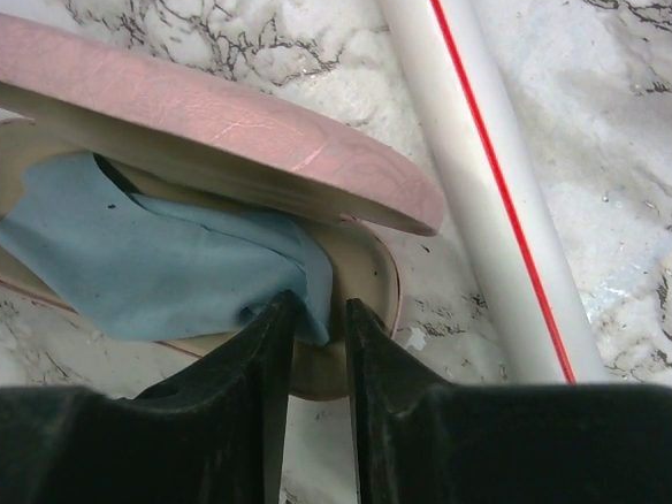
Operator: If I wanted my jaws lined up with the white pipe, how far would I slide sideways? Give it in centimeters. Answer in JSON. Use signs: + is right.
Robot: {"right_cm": 4.2}
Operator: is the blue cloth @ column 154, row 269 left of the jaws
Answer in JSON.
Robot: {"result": true}
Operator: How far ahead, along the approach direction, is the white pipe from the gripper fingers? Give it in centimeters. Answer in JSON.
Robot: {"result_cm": 2.5}
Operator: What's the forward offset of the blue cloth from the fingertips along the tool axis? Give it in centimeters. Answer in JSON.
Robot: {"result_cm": 1.3}
